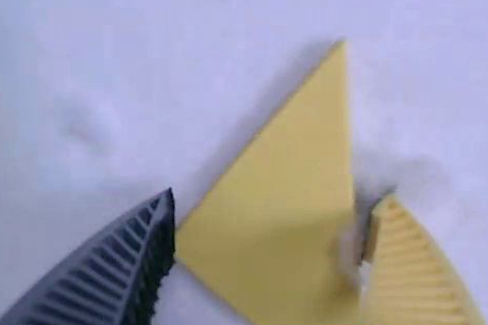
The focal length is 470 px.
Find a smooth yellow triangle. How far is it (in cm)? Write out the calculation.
Position in the image: (260, 238)
Opposite edges: (189, 215), (352, 207)
Size in pixels = √((352 − 189)² + (215 − 207)²) = 163 px
Real size ≈ 3.9 cm
Distance from the camera = focal length × real size ÷ size in pixels = 470 × 3.9 ÷ 163 = 11.2 cm
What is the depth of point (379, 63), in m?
0.111
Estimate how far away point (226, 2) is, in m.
0.115
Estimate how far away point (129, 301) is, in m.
0.089
